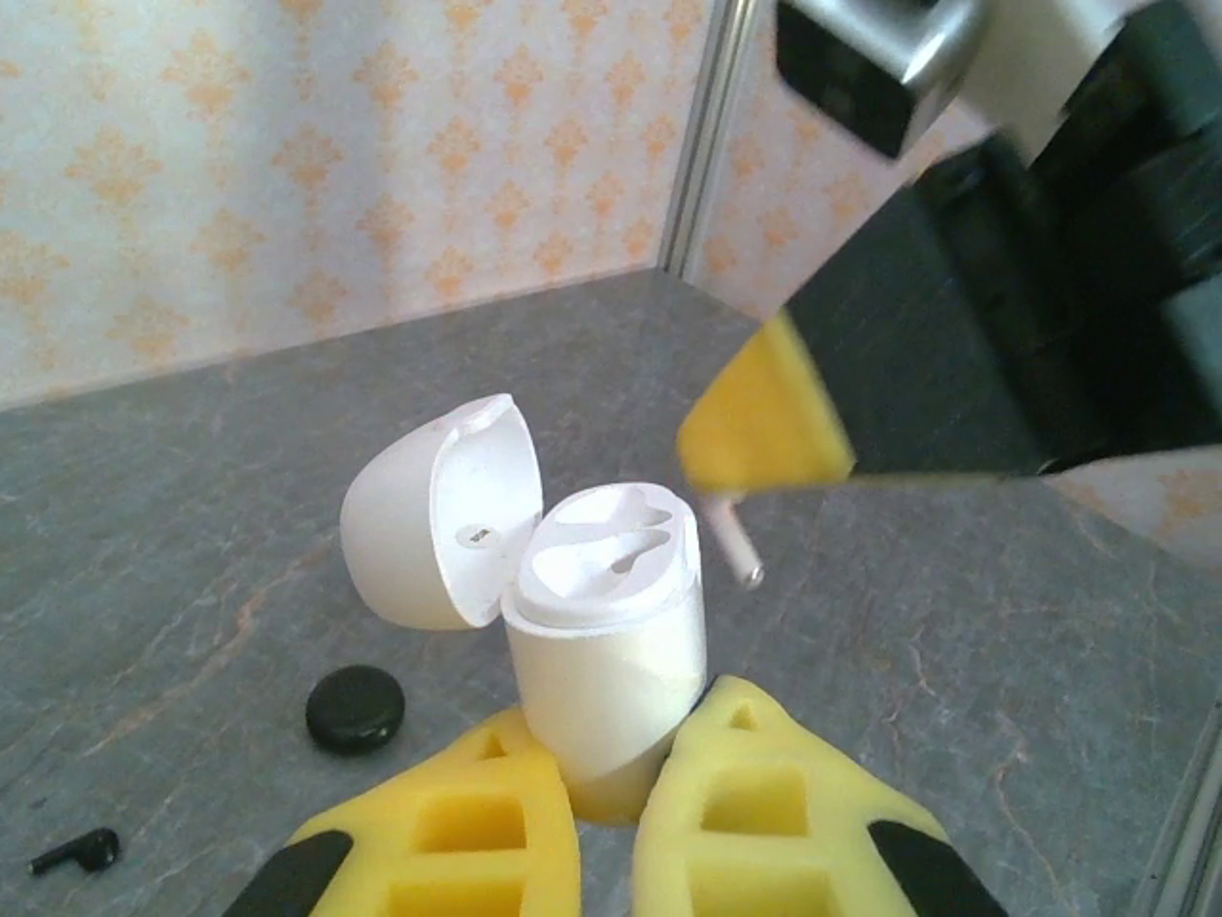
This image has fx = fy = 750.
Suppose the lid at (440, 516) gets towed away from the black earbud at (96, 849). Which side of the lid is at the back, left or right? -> Left
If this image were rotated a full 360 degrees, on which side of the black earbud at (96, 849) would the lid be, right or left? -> Right
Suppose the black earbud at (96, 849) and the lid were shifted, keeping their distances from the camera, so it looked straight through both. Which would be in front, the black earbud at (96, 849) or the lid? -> The lid
